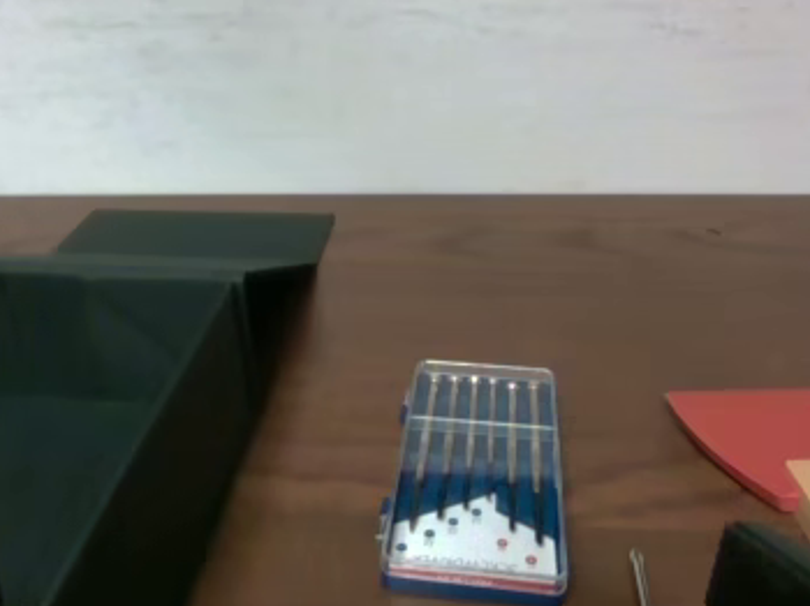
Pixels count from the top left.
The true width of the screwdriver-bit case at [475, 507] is 7.0 centimetres.
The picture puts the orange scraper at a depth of 32.8 centimetres.
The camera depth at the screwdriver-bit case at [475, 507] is 31.3 centimetres.
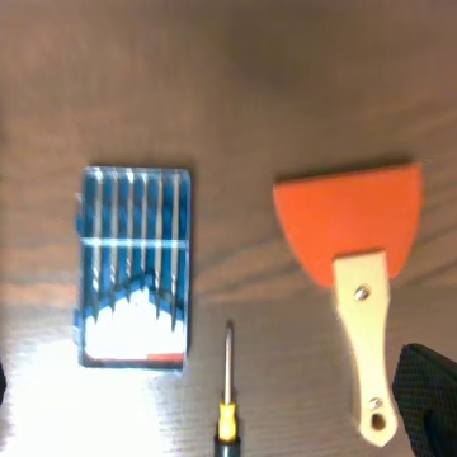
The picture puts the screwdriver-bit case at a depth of 27.6 centimetres.
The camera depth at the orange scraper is 26.8 centimetres.
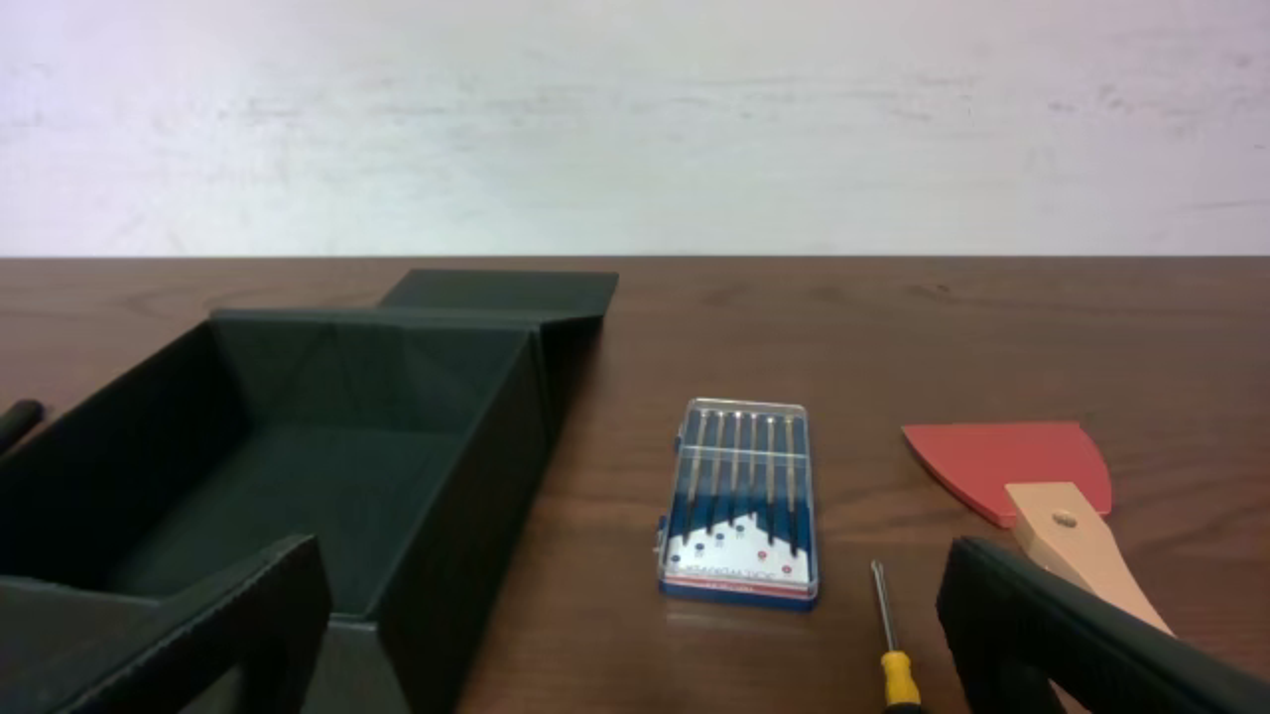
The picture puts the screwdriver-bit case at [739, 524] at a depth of 31.3 centimetres.
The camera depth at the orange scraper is 32.8 centimetres.
